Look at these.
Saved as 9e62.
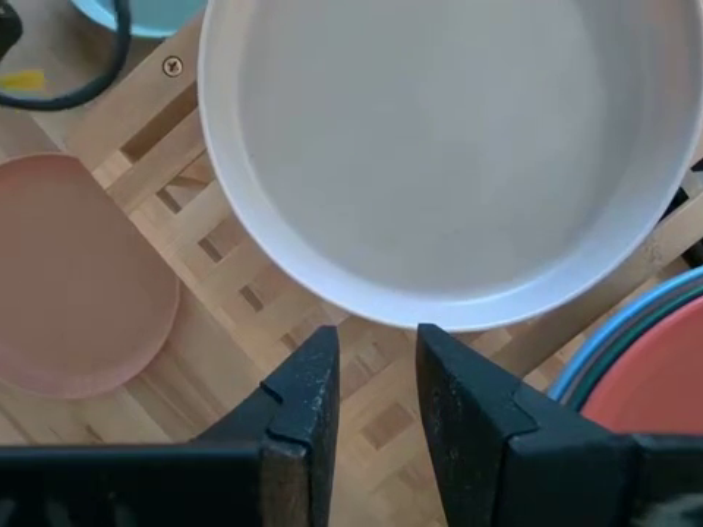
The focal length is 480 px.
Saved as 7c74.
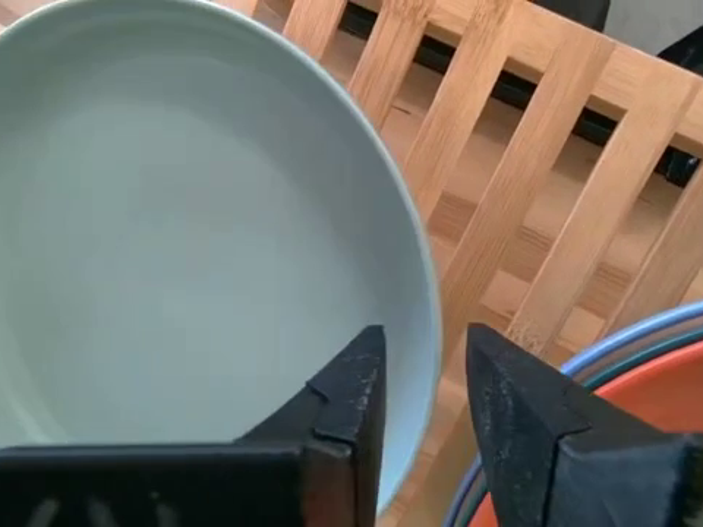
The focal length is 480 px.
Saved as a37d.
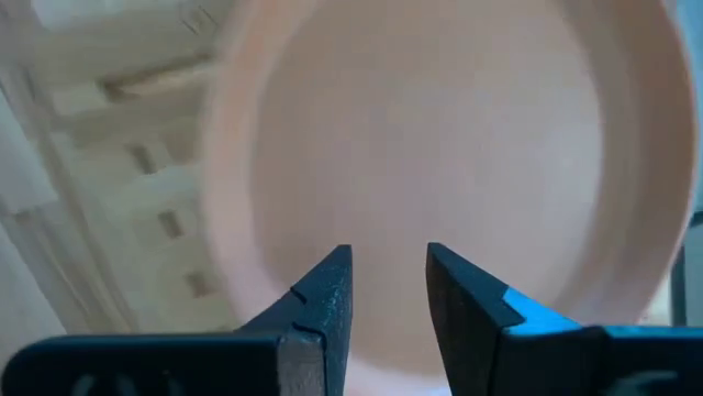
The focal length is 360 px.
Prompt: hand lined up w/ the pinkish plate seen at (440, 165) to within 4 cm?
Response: Yes.

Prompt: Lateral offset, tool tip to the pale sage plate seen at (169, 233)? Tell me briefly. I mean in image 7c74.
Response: Approximately 8.4 cm to the left.

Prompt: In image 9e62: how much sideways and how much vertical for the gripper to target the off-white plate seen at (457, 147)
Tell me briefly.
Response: Jog 4.1 cm to the right and 3.2 cm up.

